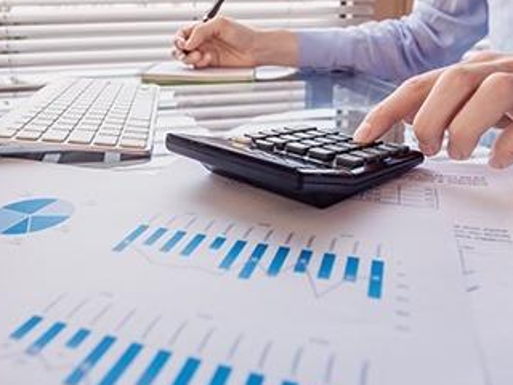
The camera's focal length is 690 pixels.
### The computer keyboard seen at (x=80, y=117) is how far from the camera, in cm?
roughly 60 cm

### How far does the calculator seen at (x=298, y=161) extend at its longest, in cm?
roughly 16 cm

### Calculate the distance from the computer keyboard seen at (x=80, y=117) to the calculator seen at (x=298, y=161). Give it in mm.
roughly 229 mm

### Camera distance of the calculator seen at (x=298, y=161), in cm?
roughly 45 cm

